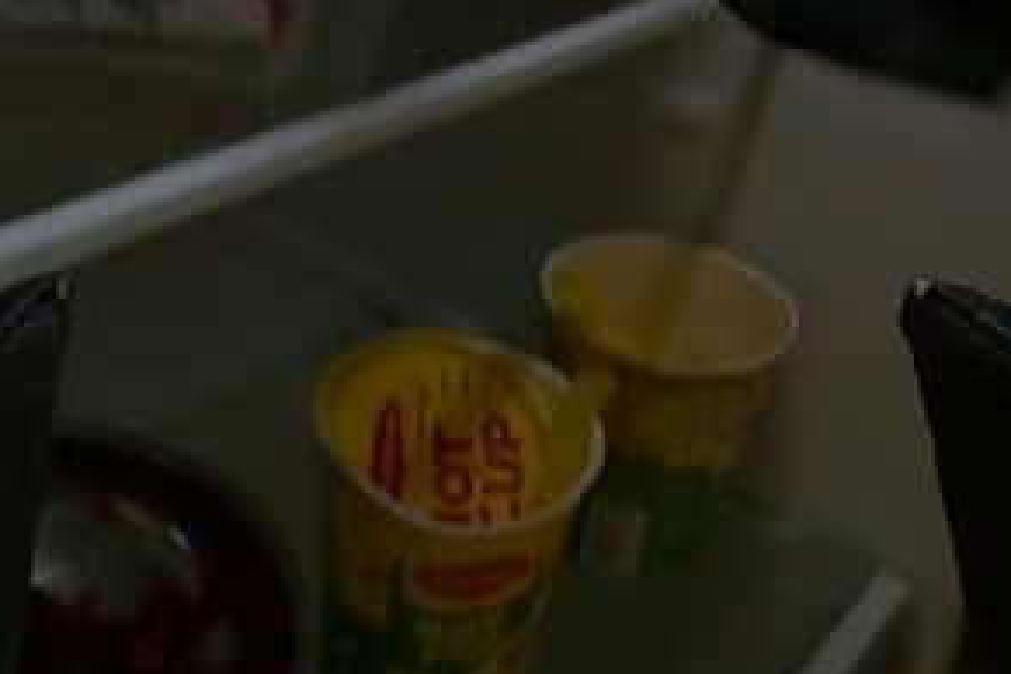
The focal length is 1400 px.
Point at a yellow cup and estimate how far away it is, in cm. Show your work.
Pixel: (460, 481)
Edge pixels: (328, 540), (564, 540)
Size in pixels = 564 − 328 = 236 px
Actual size ≈ 6.8 cm
Distance = focal length × actual size ÷ size in pixels = 1400 × 6.8 ÷ 236 = 40.3 cm
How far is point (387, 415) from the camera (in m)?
0.431
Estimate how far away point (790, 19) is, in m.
0.283
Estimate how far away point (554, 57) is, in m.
0.369
